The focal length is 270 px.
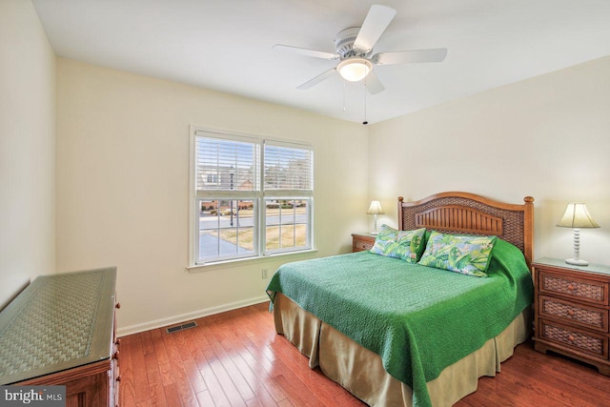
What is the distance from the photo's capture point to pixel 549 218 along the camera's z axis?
271cm

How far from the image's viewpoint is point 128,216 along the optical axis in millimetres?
2717

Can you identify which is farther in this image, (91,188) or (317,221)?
(317,221)

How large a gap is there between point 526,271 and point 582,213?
681 mm

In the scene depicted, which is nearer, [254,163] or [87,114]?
[87,114]

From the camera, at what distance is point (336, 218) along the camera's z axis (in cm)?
429

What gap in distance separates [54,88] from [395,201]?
13.6 feet

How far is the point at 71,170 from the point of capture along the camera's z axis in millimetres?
2463

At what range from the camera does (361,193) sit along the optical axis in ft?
15.0

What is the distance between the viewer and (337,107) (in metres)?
3.71

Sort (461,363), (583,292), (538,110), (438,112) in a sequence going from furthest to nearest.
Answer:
(438,112) → (538,110) → (583,292) → (461,363)

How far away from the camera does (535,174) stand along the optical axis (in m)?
2.81

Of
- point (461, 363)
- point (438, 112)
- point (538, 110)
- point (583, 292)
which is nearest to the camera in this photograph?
point (461, 363)

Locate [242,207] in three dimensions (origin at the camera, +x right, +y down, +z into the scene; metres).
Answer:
(-0.80, 0.05, 3.46)

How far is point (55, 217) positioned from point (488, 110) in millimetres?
4551

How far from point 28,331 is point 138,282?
5.87 feet

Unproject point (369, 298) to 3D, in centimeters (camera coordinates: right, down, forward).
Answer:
(45, 67, 191)

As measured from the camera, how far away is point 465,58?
240 centimetres

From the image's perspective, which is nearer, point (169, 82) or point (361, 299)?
point (361, 299)

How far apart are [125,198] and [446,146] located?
3.81m

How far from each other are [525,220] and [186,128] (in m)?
3.71

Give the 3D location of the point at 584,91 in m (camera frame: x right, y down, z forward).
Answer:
(2.59, -1.04, 2.51)

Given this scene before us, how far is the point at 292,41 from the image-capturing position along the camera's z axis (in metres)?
2.16
